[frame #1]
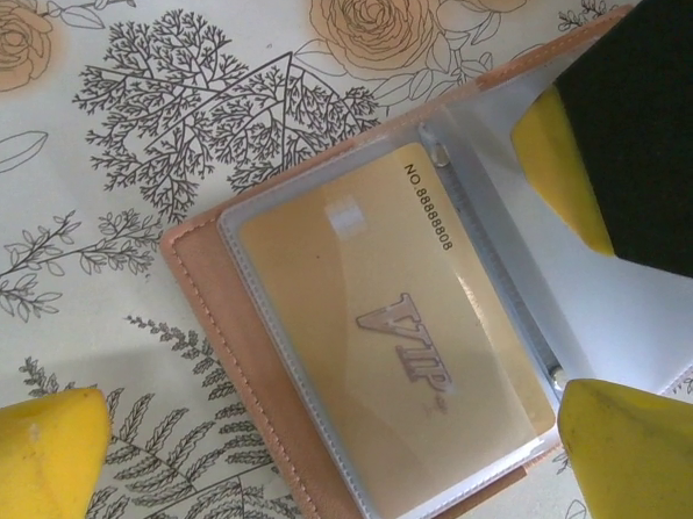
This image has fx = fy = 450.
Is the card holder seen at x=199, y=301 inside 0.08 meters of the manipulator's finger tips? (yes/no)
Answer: yes
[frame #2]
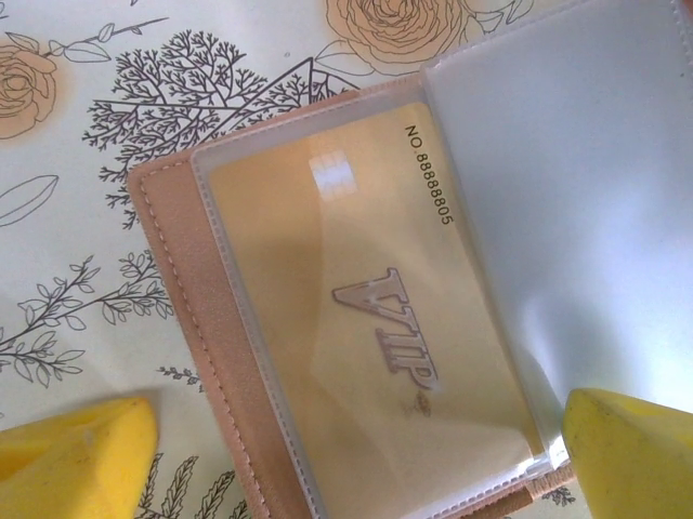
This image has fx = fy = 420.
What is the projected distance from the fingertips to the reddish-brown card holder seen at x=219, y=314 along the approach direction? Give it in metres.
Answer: about 0.013 meters
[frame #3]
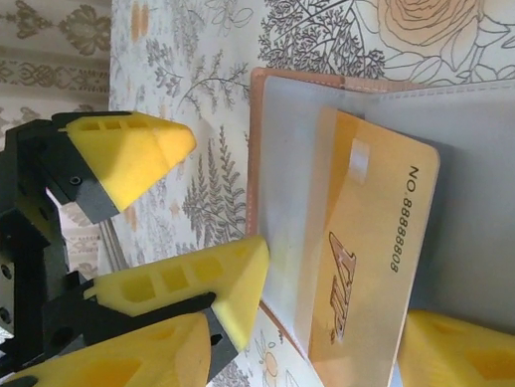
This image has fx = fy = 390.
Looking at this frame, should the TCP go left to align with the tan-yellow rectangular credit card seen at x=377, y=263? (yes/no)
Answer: no
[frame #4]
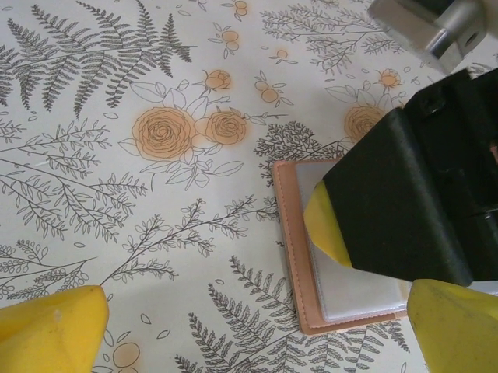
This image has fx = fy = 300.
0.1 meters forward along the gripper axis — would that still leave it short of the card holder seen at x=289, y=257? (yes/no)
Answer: no
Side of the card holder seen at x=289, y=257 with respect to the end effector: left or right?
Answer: right
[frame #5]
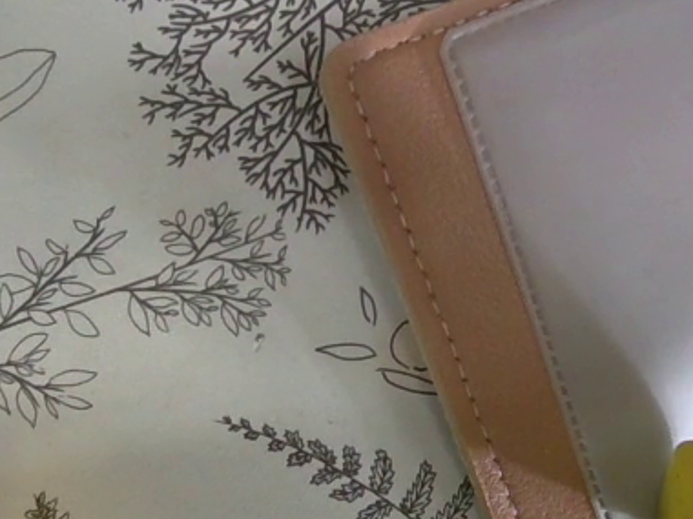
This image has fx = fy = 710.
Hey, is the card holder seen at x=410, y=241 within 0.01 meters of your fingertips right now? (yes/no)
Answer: no
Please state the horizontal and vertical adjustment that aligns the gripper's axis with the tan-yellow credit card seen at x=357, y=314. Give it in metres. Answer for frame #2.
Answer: 0.000 meters to the left; 0.019 meters up
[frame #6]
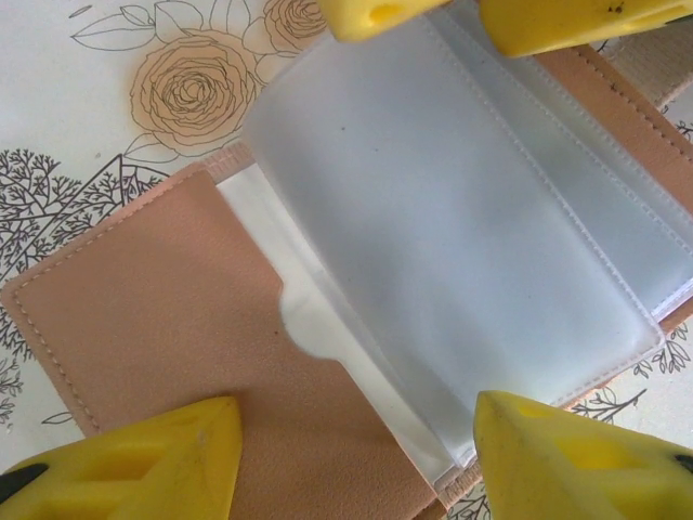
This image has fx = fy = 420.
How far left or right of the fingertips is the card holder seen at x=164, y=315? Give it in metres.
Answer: 0.047 meters to the left
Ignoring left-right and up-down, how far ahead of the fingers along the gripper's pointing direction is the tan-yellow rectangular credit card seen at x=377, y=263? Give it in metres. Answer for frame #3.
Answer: about 0.011 meters
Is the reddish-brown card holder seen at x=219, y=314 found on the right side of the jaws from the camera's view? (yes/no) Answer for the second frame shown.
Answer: no
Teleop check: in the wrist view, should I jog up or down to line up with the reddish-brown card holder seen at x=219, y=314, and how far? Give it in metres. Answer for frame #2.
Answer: 0.018 meters up
